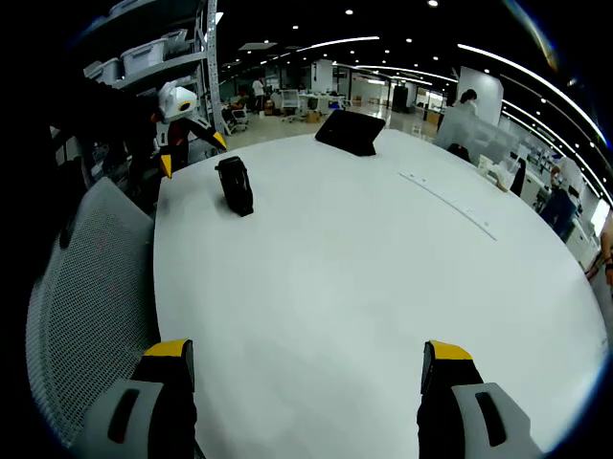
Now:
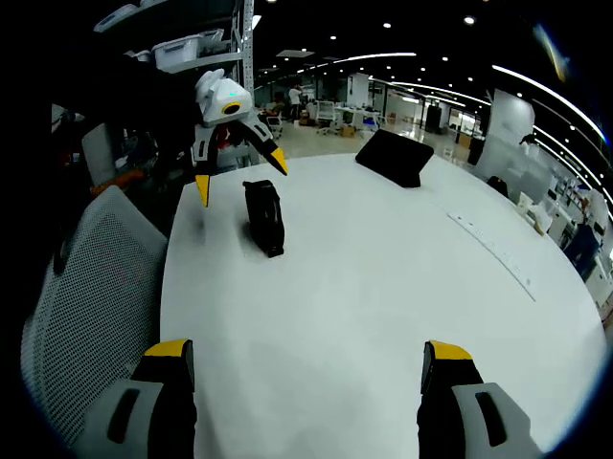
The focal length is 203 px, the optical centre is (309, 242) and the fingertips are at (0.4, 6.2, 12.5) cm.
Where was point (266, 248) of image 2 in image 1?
[238, 209]
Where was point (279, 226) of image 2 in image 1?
[248, 192]
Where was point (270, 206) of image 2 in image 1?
[239, 175]
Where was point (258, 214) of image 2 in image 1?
[230, 184]
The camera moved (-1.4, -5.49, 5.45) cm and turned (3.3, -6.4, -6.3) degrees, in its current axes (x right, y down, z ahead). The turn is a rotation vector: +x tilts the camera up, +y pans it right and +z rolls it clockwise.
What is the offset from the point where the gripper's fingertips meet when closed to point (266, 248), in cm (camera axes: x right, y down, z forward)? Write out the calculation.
Match in image 1: (238, 209)
Lens distortion: small
Corrected for the turn = (238, 209) rotated by (-3.3, 6.4, 6.3) degrees = (266, 216)
Disparity in y = 216 - 248 = -32 px
Pixels from centre = 216 - 242 = -26 px
Depth = (focal length * move down - pixels from centre * move ahead) / disparity = (203 * (-5.49) - (-26) * 5.45) / (-32) = (-1114.47 - (-141.7)) / (-32) = -972.77 / (-32) = 30.4 cm
Right of the camera = (x - centre x) * depth / focal length = (266 - 309) * 30.4 / 203 = -6.4 cm
Down from the camera = (y - centre y) * depth / focal length = (248 - 242) * 30.4 / 203 = 0.9 cm
Offset = (right, down, depth) - fingertips = (-6.4, 0.9, 30.4) - (0.4, 6.2, 12.5) = (-6.8, -5.3, 17.9) cm
Would closing now pinch that exact spot? no
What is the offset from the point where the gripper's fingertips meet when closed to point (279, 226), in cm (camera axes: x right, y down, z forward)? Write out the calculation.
Match in image 1: (248, 192)
Lens distortion: too large to triangulate
Estimated depth: about 29.3 cm
Right of the camera = (x - centre x) * depth / focal length = (279 - 309) * 29.3 / 203 = -4.3 cm
Down from the camera = (y - centre y) * depth / focal length = (226 - 242) * 29.3 / 203 = -2.3 cm
Offset = (right, down, depth) - fingertips = (-4.3, -2.3, 29.3) - (0.4, 6.2, 12.5) = (-4.7, -8.5, 16.8) cm
Would closing now pinch that exact spot? no
